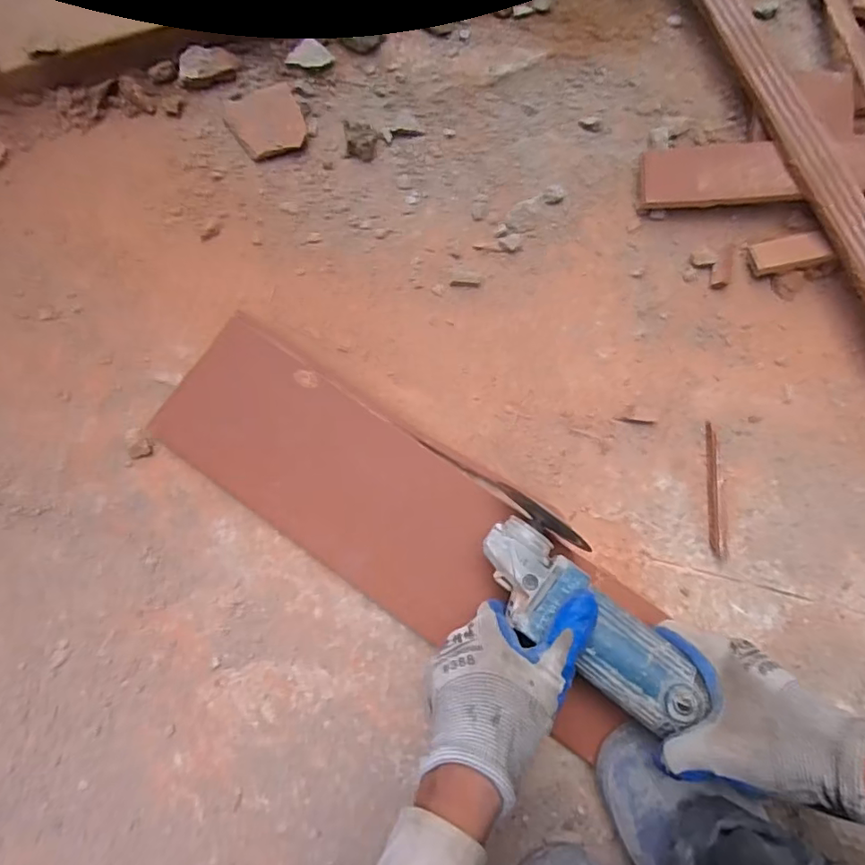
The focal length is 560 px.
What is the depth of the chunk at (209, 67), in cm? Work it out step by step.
Endpoints: (177, 67), (240, 67)
Actual size ≈ 6.7 cm
Size in the image = 240 - 177 = 63 px
Depth = focal length * actual size / size in the image = 560 * 6.7 / 63 = 59.6 cm
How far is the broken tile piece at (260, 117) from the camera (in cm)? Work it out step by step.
Endpoints: (233, 136), (301, 108)
Actual size ≈ 7.6 cm
Size in the image = sqrt((301 - 233)^2 + (136 - 108)^2) = 74 px
Depth = focal length * actual size / size in the image = 560 * 7.6 / 74 = 57.5 cm
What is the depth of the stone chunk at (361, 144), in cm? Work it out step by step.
Endpoints: (361, 122), (361, 161)
Actual size ≈ 3.9 cm
Size in the image = 161 - 122 = 39 px
Depth = focal length * actual size / size in the image = 560 * 3.9 / 39 = 56.0 cm
